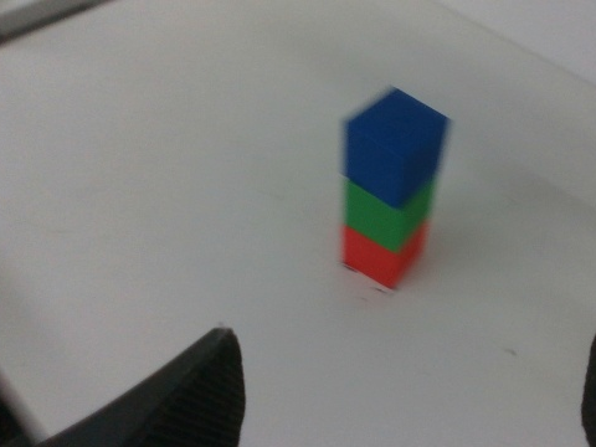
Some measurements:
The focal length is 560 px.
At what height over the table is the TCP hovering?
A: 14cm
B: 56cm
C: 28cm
C

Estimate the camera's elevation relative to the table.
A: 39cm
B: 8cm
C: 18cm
A

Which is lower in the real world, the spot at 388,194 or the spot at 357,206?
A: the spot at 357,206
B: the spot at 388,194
A

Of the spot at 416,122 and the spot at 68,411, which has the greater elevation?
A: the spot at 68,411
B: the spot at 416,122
B

